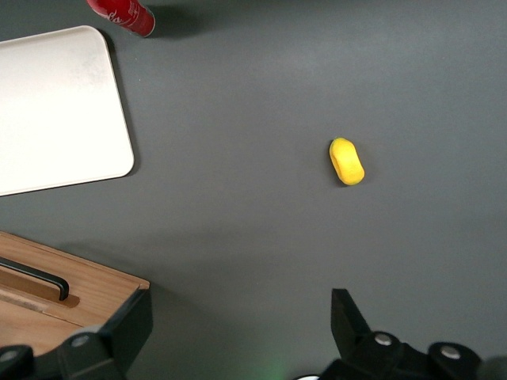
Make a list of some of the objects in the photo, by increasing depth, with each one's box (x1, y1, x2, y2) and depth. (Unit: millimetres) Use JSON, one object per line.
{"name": "yellow foam object", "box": [330, 138, 364, 185], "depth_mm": 497}
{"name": "white tray", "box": [0, 26, 134, 196], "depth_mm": 561}
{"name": "wooden drawer box", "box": [0, 232, 150, 355], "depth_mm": 594}

